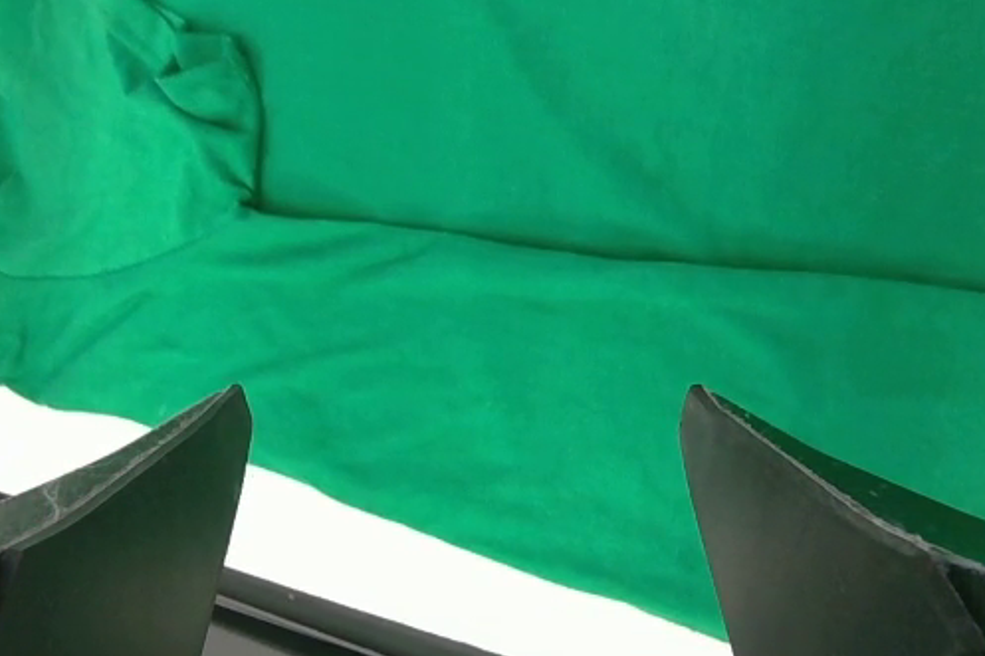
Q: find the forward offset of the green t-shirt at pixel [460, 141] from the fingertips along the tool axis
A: 5.8in
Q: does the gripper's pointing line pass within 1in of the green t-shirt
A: no
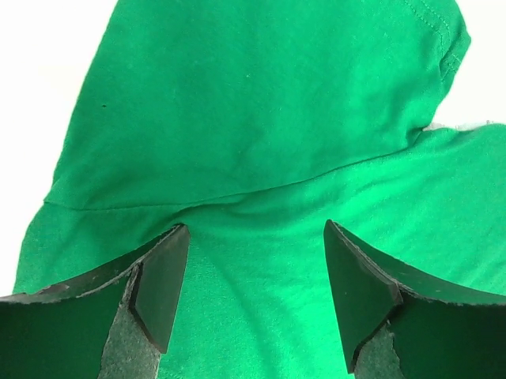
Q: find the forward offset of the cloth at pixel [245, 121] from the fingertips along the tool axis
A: 1.6in
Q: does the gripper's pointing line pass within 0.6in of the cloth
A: no
